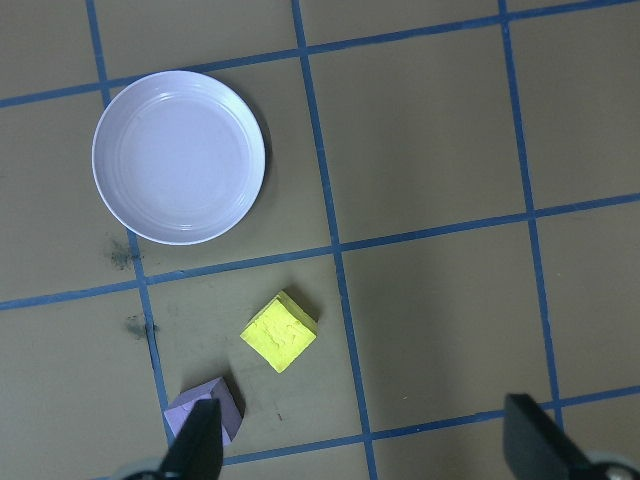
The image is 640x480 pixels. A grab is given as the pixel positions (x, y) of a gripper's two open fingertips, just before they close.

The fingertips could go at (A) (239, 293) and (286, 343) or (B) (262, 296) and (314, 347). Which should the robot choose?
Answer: B

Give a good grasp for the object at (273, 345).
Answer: [[256, 304], [307, 353]]

